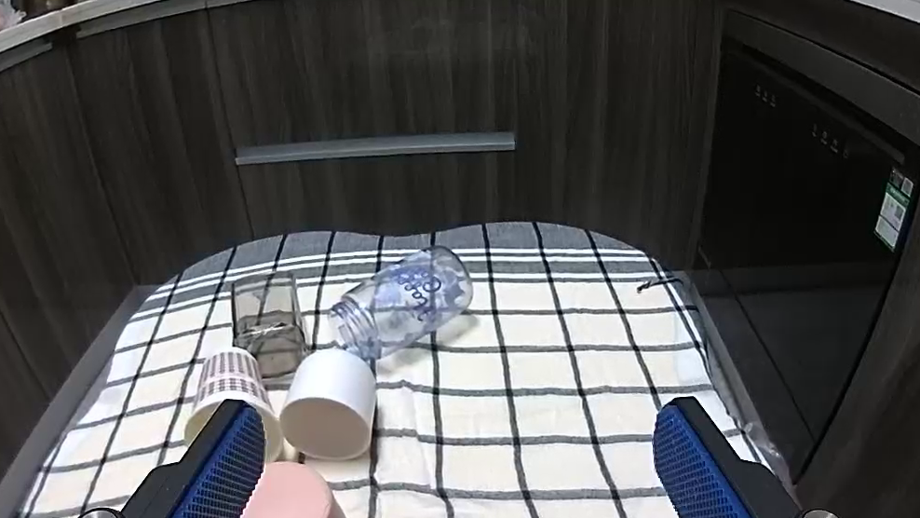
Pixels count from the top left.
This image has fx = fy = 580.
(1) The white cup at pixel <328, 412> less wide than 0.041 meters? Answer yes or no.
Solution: no
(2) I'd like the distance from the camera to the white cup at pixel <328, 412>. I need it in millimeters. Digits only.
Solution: 384
